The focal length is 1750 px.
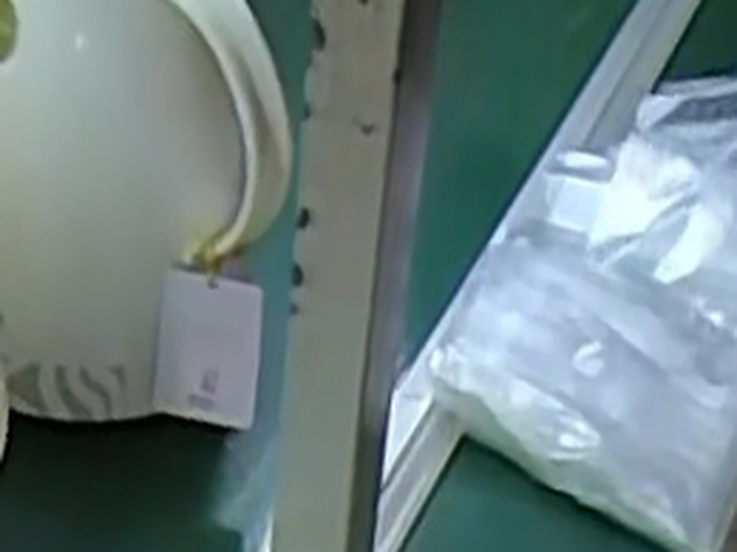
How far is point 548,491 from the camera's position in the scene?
2.769 ft

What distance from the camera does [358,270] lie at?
571 millimetres

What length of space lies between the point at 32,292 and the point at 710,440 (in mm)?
332

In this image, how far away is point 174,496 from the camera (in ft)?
2.799

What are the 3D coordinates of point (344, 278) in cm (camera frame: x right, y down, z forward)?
(-0.8, 0.1, 57.3)

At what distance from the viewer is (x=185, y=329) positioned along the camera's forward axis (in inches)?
31.77

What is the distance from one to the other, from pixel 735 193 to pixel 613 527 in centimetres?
27.2

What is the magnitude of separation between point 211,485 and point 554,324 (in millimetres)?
190

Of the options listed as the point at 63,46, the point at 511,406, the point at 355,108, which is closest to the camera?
the point at 355,108

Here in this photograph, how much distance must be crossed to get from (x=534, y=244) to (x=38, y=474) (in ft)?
0.985

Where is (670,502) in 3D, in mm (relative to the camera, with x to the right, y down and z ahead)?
(140, 106, 823)

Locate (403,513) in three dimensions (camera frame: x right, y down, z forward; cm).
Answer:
(1.8, 12.2, 89.5)

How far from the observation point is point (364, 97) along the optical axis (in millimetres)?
531

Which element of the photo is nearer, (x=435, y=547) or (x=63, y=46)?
(x=63, y=46)

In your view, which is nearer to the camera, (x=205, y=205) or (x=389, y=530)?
(x=205, y=205)

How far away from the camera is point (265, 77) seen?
750mm

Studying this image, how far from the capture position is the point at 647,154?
3.439ft

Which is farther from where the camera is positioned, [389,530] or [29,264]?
[389,530]

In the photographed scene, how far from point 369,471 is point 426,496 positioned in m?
0.267

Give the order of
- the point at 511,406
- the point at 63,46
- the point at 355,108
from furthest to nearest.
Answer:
1. the point at 511,406
2. the point at 63,46
3. the point at 355,108

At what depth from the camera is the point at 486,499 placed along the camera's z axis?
2.858ft

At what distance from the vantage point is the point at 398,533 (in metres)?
0.902

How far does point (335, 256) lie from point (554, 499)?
1.039 feet
